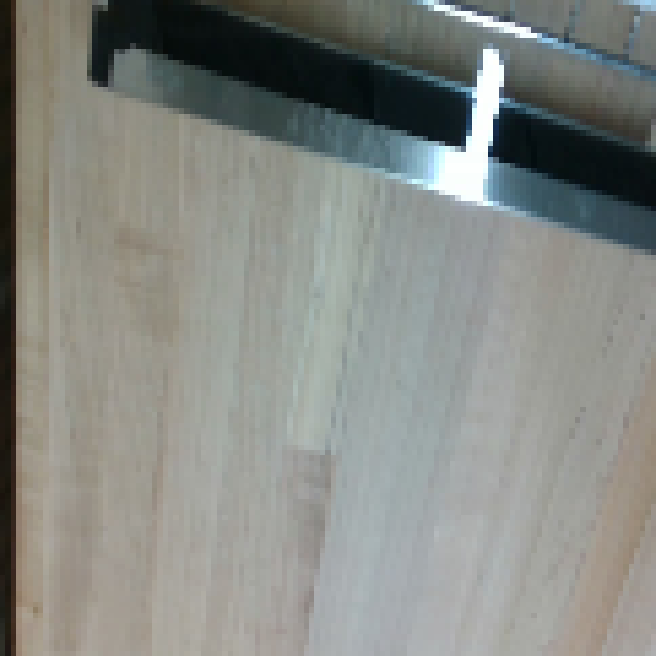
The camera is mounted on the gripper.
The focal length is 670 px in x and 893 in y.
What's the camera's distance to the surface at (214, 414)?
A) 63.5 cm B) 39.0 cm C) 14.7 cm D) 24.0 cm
B
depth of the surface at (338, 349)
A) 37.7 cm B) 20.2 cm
A
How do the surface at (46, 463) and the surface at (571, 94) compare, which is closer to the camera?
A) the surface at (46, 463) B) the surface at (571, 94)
B
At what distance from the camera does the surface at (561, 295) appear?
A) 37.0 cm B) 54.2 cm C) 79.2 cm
A
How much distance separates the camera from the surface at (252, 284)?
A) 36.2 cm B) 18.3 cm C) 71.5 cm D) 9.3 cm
A
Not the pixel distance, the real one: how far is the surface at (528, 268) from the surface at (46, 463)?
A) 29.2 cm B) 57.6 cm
A
